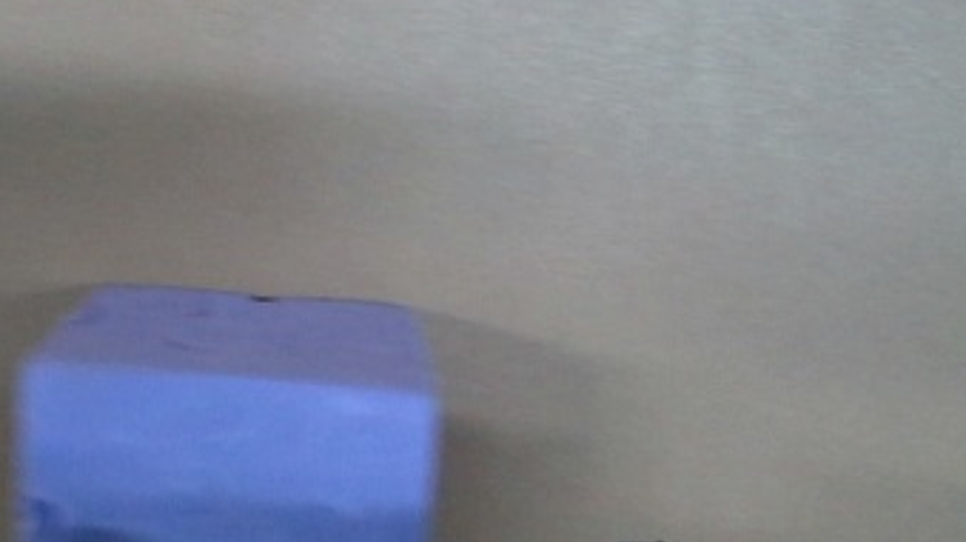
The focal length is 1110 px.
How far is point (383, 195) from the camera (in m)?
0.210
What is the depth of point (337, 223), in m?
0.210
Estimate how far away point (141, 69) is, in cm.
20.7
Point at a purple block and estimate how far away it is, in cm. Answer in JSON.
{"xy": [229, 454], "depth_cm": 15.2}
